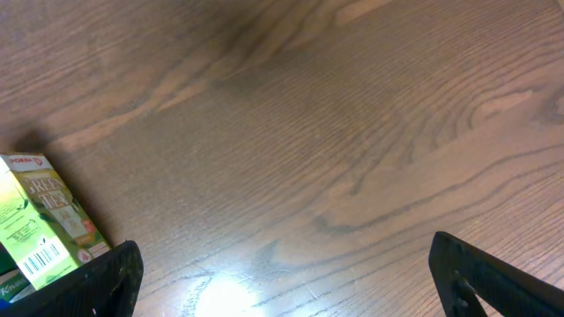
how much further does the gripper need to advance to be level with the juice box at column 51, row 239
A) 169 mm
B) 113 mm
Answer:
B
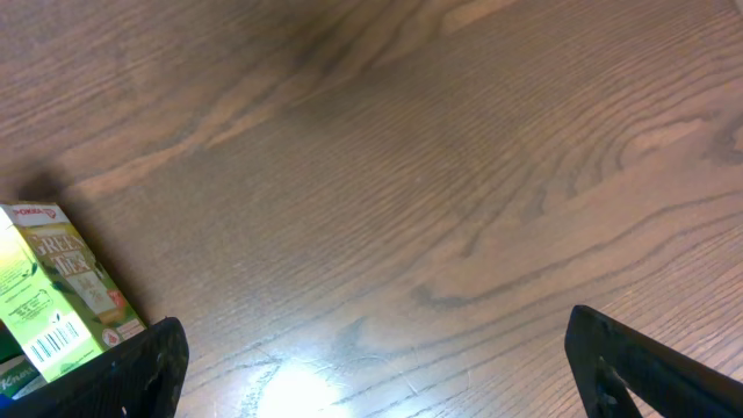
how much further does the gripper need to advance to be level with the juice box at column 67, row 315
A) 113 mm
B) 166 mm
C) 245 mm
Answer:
A
